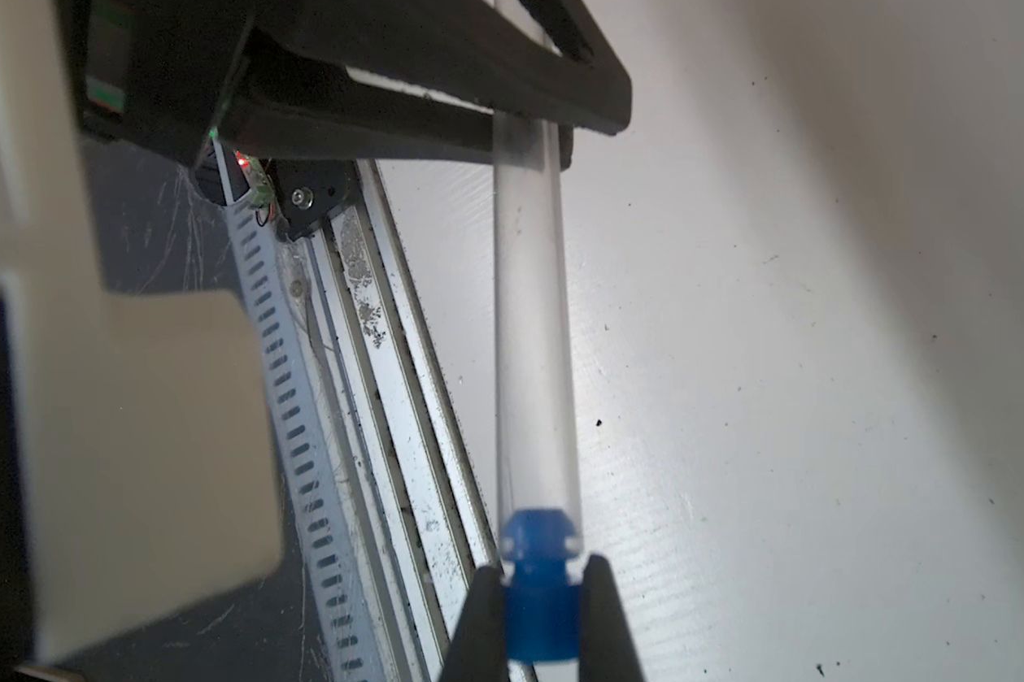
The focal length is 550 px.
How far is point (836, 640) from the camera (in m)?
0.221
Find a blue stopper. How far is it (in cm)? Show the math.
Position in the image: (538, 530)
Opposite edges: (508, 586), (576, 585)
Size in pixels = sqrt((576 - 508)^2 + (586 - 585)^2) = 68 px
Physical size: about 1.1 cm
Distance from the camera = focal length * physical size / size in pixels = 550 * 1.1 / 68 = 8.9 cm
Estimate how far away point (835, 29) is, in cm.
23.5
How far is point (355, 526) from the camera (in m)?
0.325
